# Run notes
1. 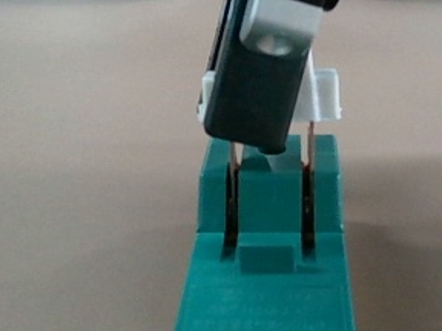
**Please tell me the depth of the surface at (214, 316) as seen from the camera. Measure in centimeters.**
14.2 cm

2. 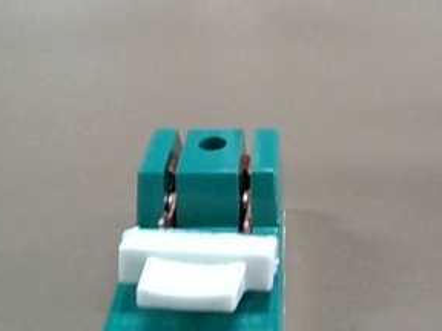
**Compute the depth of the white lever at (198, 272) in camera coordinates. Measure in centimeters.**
14.1 cm

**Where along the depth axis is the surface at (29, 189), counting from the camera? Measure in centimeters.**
25.6 cm

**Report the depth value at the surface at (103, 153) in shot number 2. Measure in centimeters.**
27.6 cm

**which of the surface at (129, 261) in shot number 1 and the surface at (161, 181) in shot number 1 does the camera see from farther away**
the surface at (161, 181) in shot number 1

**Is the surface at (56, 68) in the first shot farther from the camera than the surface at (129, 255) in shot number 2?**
yes

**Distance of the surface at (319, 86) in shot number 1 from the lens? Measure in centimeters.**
16.7 cm

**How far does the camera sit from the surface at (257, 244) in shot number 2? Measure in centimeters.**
14.6 cm

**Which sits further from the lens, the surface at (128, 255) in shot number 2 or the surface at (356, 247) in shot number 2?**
the surface at (356, 247) in shot number 2

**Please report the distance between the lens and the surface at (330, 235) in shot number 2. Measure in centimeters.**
21.6 cm

